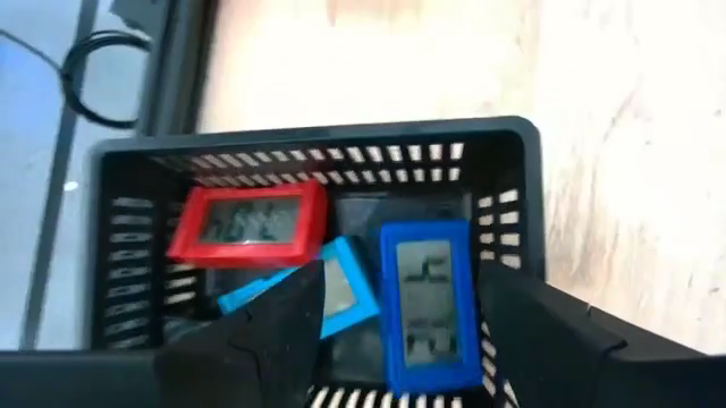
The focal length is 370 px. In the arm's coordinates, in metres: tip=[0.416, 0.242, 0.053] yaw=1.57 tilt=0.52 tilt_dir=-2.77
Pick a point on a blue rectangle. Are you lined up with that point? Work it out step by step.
Blue rectangle: at (428, 305)
Where the gripper would land: (410, 268)
Offset right in the picture ≈ 0.007 m
Offset up in the picture ≈ -0.014 m
Picture right, in the arm's axes = (cos(yaw), sin(yaw)) = (cos(1.57), sin(1.57)) = (0.001, 1.000)
Picture up, in the arm's axes = (-sin(yaw), cos(yaw)) = (-1.000, 0.001)
Move = offset right × picture right + offset up × picture up = 0.007 × (0.001, 1.000) + (-0.014) × (-1.000, 0.001) = (0.014, 0.007) m
Target = tip + move = (0.416, 0.242) + (0.014, 0.007) = (0.430, 0.249) m
Length of the move = √(0.014² + 0.007²) = 0.016 m
Lined up (within 0.02 m)? 0.016 < 0.02, so yes
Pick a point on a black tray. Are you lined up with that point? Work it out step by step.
Black tray: at (498, 170)
Where the gripper would land: (410, 268)
Offset right in the picture ≈ 0.031 m
Offset up in the picture ≈ 0.031 m
Picture right, in the arm's axes = (cos(yaw), sin(yaw)) = (cos(1.57), sin(1.57)) = (0.001, 1.000)
Picture up, in the arm's axes = (-sin(yaw), cos(yaw)) = (-1.000, 0.001)
Move = offset right × picture right + offset up × picture up = 0.031 × (0.001, 1.000) + 0.031 × (-1.000, 0.001) = (-0.031, 0.031) m
Target = tip + move = (0.416, 0.242) + (-0.031, 0.031) = (0.385, 0.273) m
Length of the move = √((-0.031)² + 0.031²) = 0.044 m
Lined up (within 0.02 m)? 0.044 ≥ 0.02, so no
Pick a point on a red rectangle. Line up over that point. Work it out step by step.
Red rectangle: at (246, 222)
Where the gripper would land: (410, 268)
Offset right in the picture ≈ -0.063 m
Offset up in the picture ≈ 0.018 m
Picture right, in the arm's axes = (cos(yaw), sin(yaw)) = (cos(1.57), sin(1.57)) = (0.001, 1.000)
Picture up, in the arm's axes = (-sin(yaw), cos(yaw)) = (-1.000, 0.001)
Move = offset right × picture right + offset up × picture up = -0.063 × (0.001, 1.000) + 0.018 × (-1.000, 0.001) = (-0.018, -0.063) m
Target = tip + move = (0.416, 0.242) + (-0.018, -0.063) = (0.398, 0.179) m
Length of the move = √((-0.018)² + (-0.063)²) = 0.066 m
Lined up before the move (within 0.02 m)? 0.066 ≥ 0.02, so no
